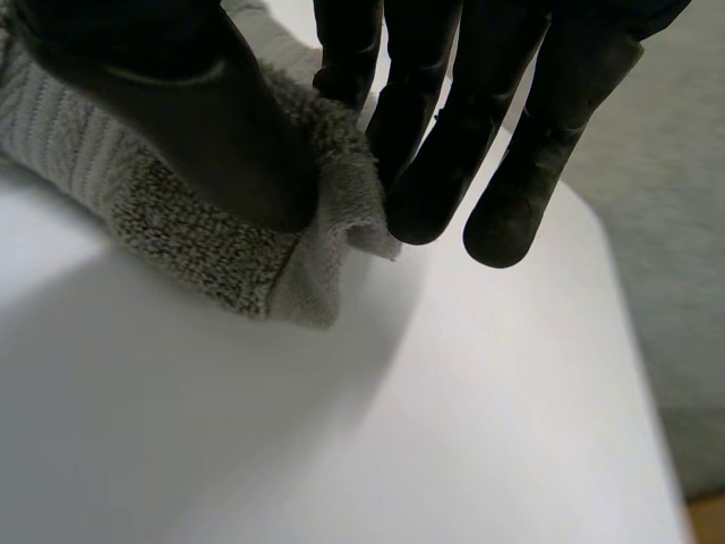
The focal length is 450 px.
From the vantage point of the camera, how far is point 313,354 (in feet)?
0.58

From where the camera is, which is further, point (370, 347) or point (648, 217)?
point (648, 217)

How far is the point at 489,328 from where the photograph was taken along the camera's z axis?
0.27 meters

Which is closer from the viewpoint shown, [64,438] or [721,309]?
[64,438]

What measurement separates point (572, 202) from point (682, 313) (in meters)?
0.26

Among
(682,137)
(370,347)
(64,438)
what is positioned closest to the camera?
(64,438)

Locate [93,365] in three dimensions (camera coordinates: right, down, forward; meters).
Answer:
(-0.075, 0.027, 0.125)

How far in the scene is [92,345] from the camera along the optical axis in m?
0.13

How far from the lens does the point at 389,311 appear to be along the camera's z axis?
218 mm

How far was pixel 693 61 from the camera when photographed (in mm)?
517

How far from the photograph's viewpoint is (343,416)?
0.563 ft

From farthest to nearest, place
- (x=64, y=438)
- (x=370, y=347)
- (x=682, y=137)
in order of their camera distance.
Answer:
(x=682, y=137) → (x=370, y=347) → (x=64, y=438)

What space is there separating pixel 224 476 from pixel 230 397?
0.078 feet

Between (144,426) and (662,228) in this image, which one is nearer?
(144,426)

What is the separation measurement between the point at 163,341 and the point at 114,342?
1.4cm

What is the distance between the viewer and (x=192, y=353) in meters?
0.14

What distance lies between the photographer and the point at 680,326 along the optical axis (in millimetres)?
678

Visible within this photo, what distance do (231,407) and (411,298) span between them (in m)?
0.12

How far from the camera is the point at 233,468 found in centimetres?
13.7

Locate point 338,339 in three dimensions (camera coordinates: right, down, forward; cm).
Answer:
(-0.9, 3.0, 18.8)

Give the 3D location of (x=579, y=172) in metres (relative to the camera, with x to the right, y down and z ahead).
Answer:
(0.307, -0.133, 0.617)

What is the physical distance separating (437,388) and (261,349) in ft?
0.31
